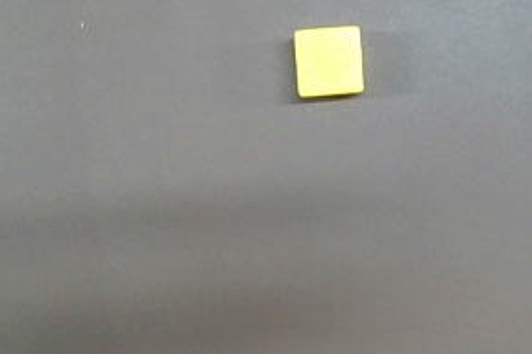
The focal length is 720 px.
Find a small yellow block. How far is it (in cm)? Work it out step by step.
Pixel: (327, 50)
Opposite edges: (327, 29), (331, 95)
Apparent size = sqrt((331 - 327)^2 + (95 - 29)^2) = 66 px
Real size: about 5.0 cm
Depth = focal length * real size / apparent size = 720 * 5.0 / 66 = 54.5 cm
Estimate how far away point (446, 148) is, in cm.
59.4
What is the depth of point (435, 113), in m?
0.590
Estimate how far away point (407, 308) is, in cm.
61.9
